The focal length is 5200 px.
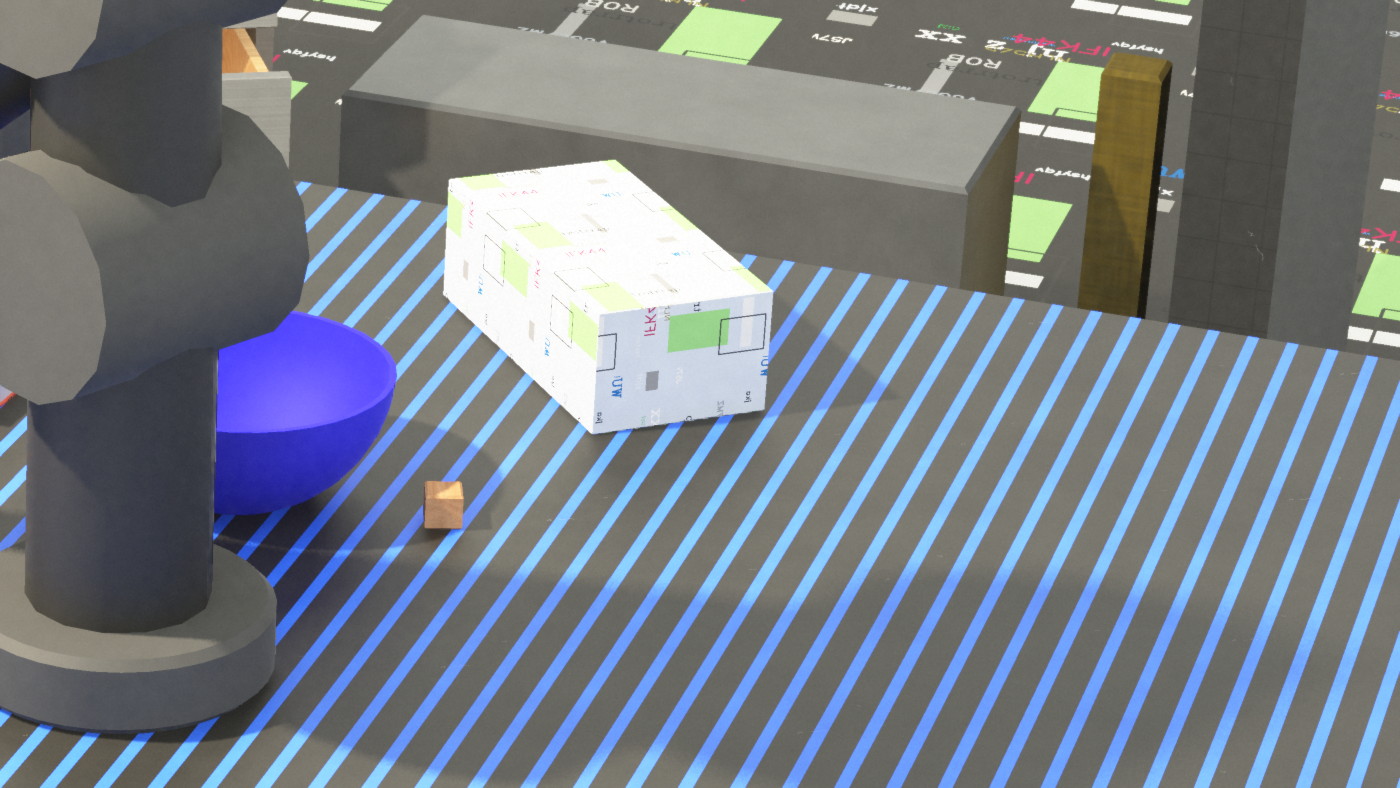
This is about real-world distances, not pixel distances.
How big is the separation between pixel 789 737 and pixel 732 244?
176.5 cm

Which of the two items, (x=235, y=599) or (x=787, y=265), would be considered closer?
(x=235, y=599)

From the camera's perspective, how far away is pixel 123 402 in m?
2.145

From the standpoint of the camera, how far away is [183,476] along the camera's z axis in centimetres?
217.1

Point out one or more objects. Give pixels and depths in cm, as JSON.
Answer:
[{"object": "block", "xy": [443, 505], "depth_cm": 237.6}]

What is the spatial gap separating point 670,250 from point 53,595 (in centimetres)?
46.0

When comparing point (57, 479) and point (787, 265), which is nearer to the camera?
point (57, 479)

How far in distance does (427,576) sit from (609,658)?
0.109 metres

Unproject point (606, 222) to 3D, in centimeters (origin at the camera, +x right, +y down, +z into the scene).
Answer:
(-4.6, -8.5, 256.6)

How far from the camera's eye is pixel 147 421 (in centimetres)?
215.1

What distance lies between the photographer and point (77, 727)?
217.5 cm

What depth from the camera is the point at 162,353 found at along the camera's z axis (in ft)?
6.998

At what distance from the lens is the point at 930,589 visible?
7.734ft

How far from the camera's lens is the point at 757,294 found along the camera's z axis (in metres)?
2.498

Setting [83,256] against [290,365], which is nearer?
[83,256]

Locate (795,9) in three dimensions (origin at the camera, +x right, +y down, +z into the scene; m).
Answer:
(0.100, -0.402, 5.430)

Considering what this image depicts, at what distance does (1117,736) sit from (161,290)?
459mm

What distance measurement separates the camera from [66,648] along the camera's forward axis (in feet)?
7.127
